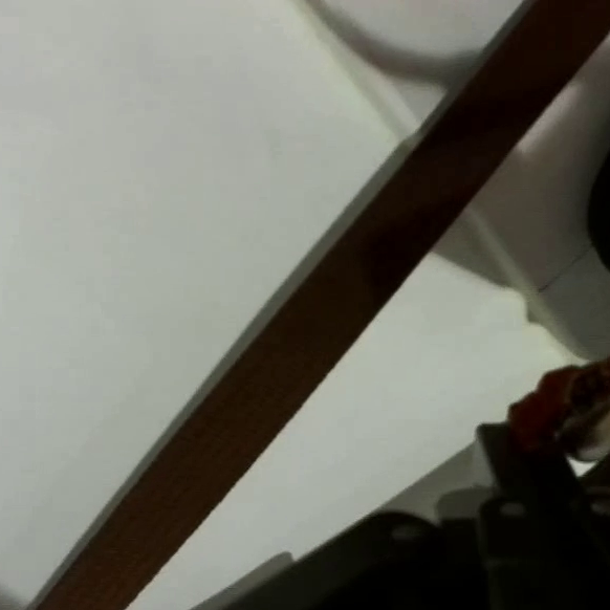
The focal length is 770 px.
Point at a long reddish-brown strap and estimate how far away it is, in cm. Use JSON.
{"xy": [373, 247], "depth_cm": 17.4}
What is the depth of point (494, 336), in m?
0.223
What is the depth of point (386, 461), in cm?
23.1
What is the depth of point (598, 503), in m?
0.128
